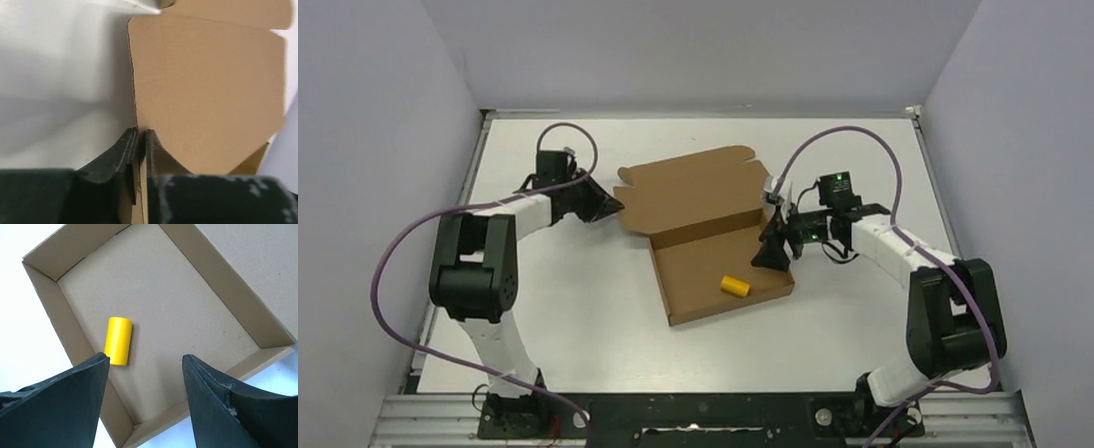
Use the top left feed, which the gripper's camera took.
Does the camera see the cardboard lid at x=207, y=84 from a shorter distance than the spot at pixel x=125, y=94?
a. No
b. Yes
a.
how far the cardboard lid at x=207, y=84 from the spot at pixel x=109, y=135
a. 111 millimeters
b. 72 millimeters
a.
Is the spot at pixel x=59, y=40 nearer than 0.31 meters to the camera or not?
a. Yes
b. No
a.
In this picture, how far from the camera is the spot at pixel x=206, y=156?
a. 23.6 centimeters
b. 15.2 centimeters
a.
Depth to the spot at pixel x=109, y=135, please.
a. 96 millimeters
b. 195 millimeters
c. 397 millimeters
b.
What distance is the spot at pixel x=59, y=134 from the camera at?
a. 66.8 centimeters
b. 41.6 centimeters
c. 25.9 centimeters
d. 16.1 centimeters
d.
